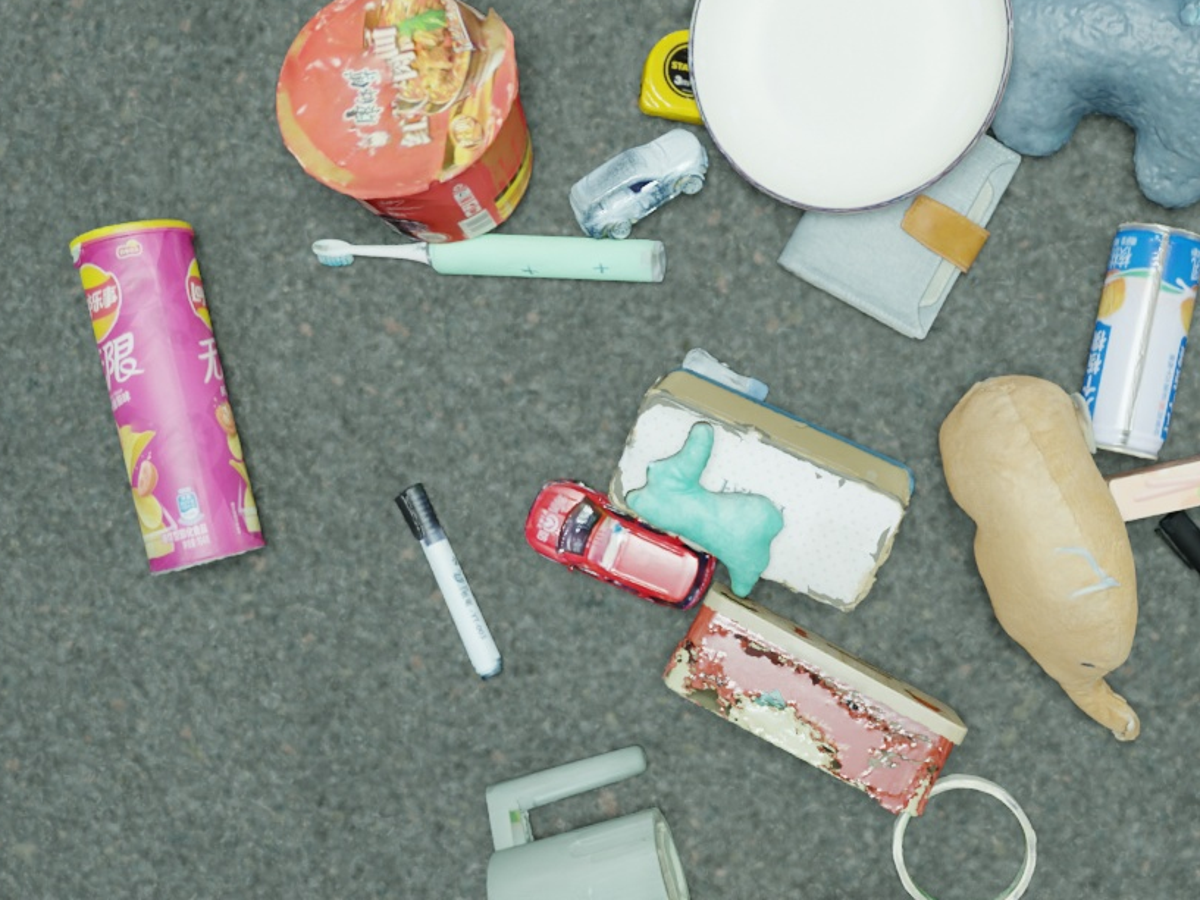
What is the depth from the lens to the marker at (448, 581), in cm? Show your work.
Opposite edges: (407, 488), (494, 675)
Real size across the line of sight ≈ 13.0 cm
Apparent size = √((494 − 407)² + (675 − 488)²) = 206 px
Focal length ≈ 1350 px
Distance from the camera = focal length × real size ÷ apparent size = 1350 × 13.0 ÷ 206 = 85.2 cm
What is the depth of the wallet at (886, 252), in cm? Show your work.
Opposite edges: (987, 136), (884, 324)
Real size across the line of sight ≈ 13.1 cm
Apparent size = √((987 − 884)² + (324 − 136)²) = 214 px
Distance from the camera = focal length × real size ÷ apparent size = 1350 × 13.1 ÷ 214 = 82.6 cm
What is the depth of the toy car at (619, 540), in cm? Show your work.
Opposite edges: (532, 504), (706, 591)
Real size across the line of sight ≈ 12.0 cm
Apparent size = √((706 − 532)² + (591 − 504)²) = 195 px
Distance from the camera = focal length × real size ÷ apparent size = 1350 × 12.0 ÷ 195 = 83.1 cm
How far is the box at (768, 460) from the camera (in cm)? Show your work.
Opposite edges: (629, 430), (891, 549)
Real size across the line of sight ≈ 17.2 cm
Apparent size = √((891 − 629)² + (549 − 430)²) = 288 px
Distance from the camera = focal length × real size ÷ apparent size = 1350 × 17.2 ÷ 288 = 80.6 cm
